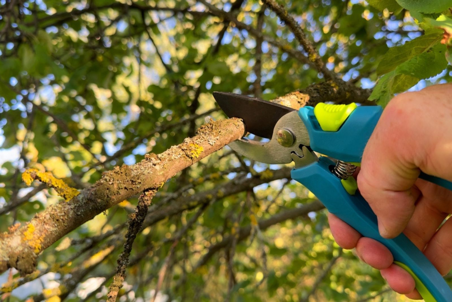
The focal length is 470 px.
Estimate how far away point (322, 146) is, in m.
0.337
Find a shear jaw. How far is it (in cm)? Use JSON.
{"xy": [280, 144], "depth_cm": 36.8}
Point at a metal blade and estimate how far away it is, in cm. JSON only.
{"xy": [252, 111], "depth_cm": 35.8}
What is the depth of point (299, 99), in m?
0.383
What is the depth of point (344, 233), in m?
0.384
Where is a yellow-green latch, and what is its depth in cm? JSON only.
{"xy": [332, 114], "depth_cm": 32.3}
